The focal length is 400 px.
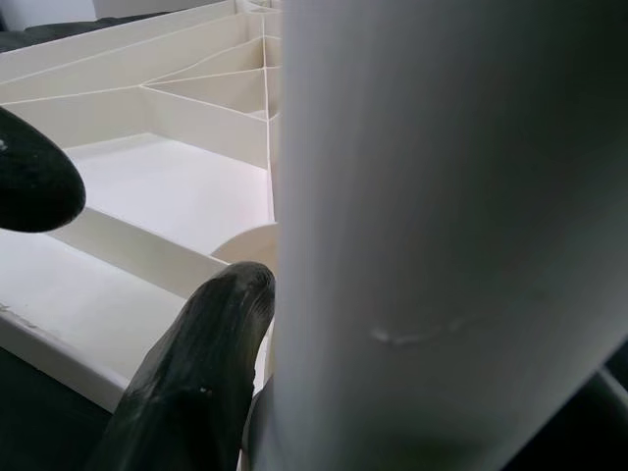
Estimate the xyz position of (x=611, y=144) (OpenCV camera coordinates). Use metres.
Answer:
(0.031, -0.009, 0.041)

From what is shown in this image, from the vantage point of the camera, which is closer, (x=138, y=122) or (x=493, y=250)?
(x=493, y=250)

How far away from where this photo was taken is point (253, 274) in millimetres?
83

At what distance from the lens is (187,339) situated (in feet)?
0.210

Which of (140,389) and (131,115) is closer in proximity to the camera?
(140,389)

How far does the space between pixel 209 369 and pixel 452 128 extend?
0.048m

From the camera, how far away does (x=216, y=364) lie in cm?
6.1

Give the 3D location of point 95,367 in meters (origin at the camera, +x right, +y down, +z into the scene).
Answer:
(-0.064, 0.041, 0.117)

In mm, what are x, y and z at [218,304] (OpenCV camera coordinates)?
(-17, 14, 71)

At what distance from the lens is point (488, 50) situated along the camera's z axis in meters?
0.039

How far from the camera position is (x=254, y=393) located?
0.247ft

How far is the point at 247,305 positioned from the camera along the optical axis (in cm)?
7.4

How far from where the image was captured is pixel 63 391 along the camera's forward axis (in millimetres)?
126

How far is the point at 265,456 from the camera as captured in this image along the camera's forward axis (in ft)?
0.225

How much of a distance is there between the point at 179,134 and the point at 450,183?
0.266 metres

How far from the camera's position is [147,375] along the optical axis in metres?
0.061

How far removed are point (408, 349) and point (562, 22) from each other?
0.043 metres

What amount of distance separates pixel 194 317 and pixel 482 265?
0.154 feet

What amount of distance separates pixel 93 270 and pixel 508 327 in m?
0.168

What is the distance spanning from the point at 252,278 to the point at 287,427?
29 mm

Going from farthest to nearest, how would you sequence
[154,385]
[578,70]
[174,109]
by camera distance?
1. [174,109]
2. [154,385]
3. [578,70]

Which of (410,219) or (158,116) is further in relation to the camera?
(158,116)

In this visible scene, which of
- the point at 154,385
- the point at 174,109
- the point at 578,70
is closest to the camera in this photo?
the point at 578,70
